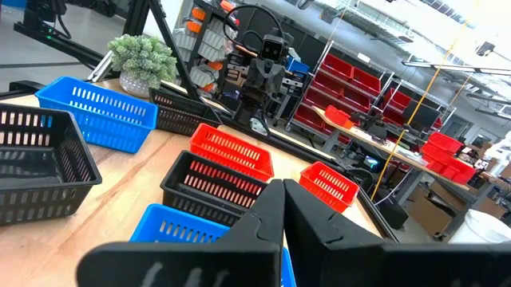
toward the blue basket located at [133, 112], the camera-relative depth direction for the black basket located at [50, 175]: farther
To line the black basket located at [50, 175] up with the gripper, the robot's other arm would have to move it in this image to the right.
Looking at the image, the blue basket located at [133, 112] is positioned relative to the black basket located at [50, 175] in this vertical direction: up.
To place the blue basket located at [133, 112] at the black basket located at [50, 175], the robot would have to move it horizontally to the left in the image.
